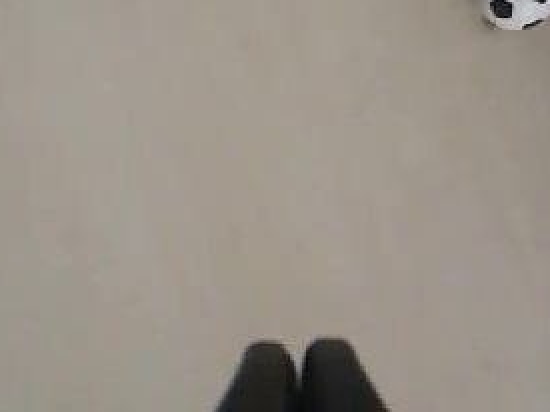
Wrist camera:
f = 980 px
* **more remote of the spot at pixel 281,69 and the spot at pixel 483,5:** spot at pixel 483,5
* **camera-to-spot at pixel 405,165 distance (millimetres):** 389
* **the spot at pixel 123,49 range from camera (millimetres):** 340
* **the spot at pixel 443,293 distance from lens (millimetres):** 379
* **the spot at pixel 395,191 distance from viewpoint (millimetres):** 382
* **the spot at pixel 135,5 depth (millimetres):** 348
* **the spot at pixel 123,49 / the spot at pixel 405,165 distance (millimetres):** 121
